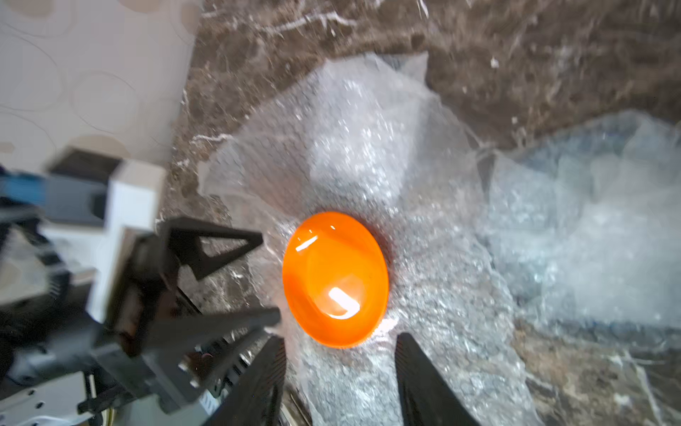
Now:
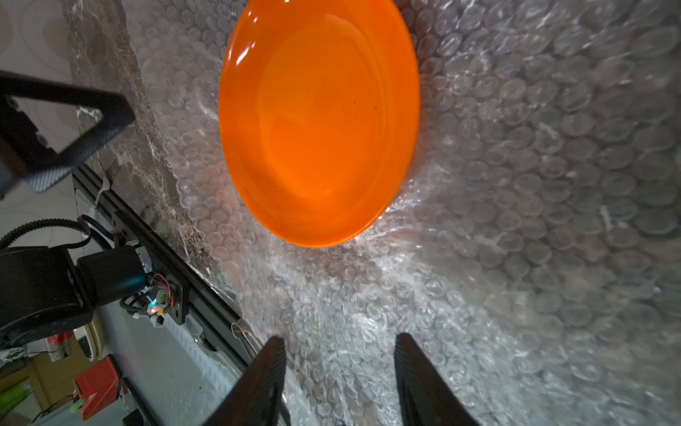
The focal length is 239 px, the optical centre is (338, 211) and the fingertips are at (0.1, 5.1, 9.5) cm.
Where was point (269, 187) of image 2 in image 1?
[308, 306]
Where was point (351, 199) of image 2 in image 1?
[356, 321]
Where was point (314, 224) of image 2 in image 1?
[335, 332]
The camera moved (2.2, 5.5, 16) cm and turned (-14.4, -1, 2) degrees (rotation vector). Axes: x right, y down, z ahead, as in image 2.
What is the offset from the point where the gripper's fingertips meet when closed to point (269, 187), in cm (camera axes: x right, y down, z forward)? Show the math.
In image 1: (308, 306)
Lens distortion: small, but non-square pixels can throw off triangulation
Depth ≈ 18.6 cm
Right of the camera = (x - centre x) · depth / focal length = (269 - 338) · 18.6 / 239 = -5.4 cm
Down from the camera = (y - centre y) · depth / focal length = (187 - 211) · 18.6 / 239 = -1.9 cm
Offset = (right, down, depth) - fingertips = (-5.4, -1.9, 18.6) - (0.1, 5.1, 9.5) = (-5.5, -7.0, 9.1) cm
Between the fingers? no
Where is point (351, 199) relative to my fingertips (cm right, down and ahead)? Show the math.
In image 1: (356, 321)
Lens distortion: small, but non-square pixels can throw off triangulation
Depth ≈ 14.8 cm
Right of the camera = (x - centre x) · depth / focal length = (351 - 338) · 14.8 / 239 = 0.8 cm
Down from the camera = (y - centre y) · depth / focal length = (199 - 211) · 14.8 / 239 = -0.7 cm
Offset = (right, down, depth) - fingertips = (0.8, -0.7, 14.8) - (0.1, 5.1, 9.5) = (0.7, -5.8, 5.3) cm
Between the fingers? no
